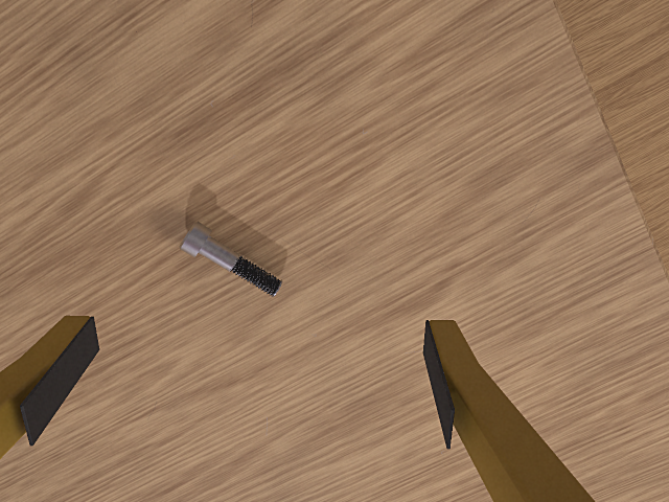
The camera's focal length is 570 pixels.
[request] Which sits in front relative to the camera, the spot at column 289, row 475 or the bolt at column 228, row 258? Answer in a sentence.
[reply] Between the spot at column 289, row 475 and the bolt at column 228, row 258, the lens is nearest to the bolt at column 228, row 258.
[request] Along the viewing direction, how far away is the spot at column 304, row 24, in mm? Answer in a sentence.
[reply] Along the camera's viewing axis, the spot at column 304, row 24 is 240 mm out.
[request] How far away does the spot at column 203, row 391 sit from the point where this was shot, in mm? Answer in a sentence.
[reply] Measured from the camera, the spot at column 203, row 391 is 309 mm away.
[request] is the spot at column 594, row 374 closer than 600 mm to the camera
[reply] Yes.
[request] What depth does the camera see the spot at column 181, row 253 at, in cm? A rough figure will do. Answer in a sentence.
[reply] The spot at column 181, row 253 is at a depth of 28 cm.
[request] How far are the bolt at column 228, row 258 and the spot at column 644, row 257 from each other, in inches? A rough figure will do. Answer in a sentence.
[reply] The real-world distance between the bolt at column 228, row 258 and the spot at column 644, row 257 is approximately 8 in.
